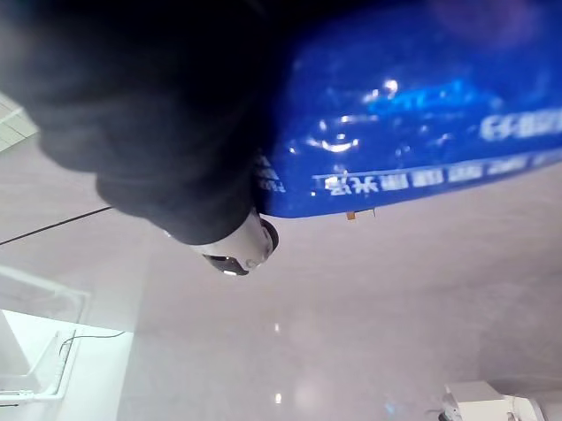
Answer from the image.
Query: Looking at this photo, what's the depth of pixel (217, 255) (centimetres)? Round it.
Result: Estimated at 10 cm.
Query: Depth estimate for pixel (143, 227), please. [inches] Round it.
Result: 18 in from the camera.
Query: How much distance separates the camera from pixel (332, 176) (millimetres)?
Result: 75 mm from the camera.
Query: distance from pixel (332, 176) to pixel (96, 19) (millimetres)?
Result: I'd say 58 mm.
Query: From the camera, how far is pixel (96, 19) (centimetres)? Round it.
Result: Roughly 4 cm from the viewpoint.
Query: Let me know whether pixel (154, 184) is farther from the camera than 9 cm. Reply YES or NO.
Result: NO
